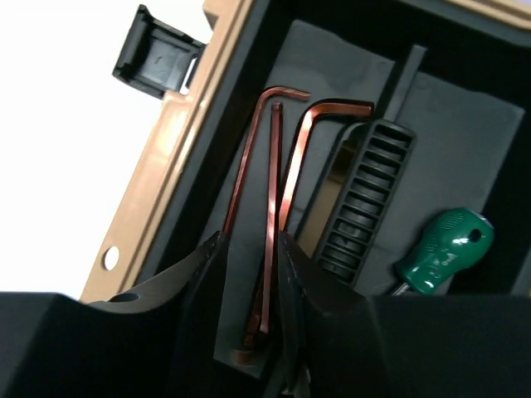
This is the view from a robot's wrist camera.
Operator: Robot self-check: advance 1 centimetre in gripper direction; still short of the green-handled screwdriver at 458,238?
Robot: yes
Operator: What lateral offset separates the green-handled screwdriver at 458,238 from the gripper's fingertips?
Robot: 0.124 metres right
